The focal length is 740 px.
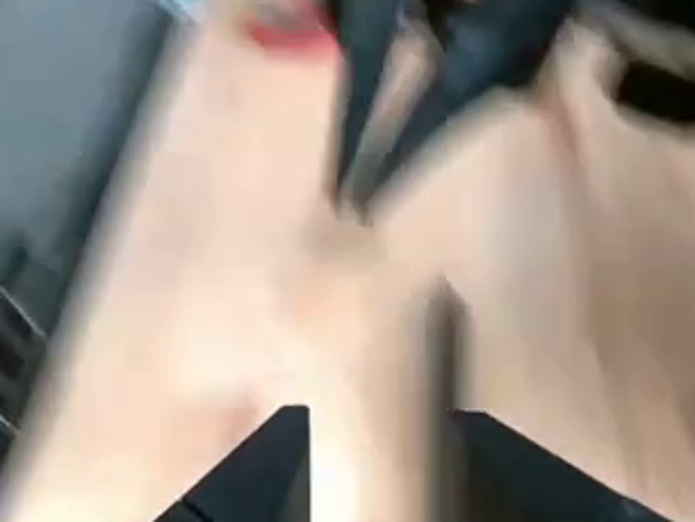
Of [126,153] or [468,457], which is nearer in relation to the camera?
[468,457]

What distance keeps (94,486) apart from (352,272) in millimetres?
136

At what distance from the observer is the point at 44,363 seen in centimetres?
31.0

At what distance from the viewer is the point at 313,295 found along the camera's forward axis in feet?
1.038

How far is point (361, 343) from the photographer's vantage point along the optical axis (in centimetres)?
29.5

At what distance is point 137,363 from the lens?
1.001 ft

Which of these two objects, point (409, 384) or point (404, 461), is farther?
point (409, 384)

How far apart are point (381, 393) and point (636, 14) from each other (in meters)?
0.151

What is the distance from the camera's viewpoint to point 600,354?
0.901 ft

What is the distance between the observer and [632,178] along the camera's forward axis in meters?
0.335

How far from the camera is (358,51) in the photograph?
20.0cm

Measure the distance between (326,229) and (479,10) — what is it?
160 mm

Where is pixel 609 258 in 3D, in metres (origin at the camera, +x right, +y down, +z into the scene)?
(0.106, 0.000, 0.305)

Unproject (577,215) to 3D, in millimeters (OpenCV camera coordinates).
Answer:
(99, -19, 325)

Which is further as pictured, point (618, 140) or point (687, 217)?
point (618, 140)

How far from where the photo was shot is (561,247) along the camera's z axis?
314 millimetres

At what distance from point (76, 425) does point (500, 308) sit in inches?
6.90
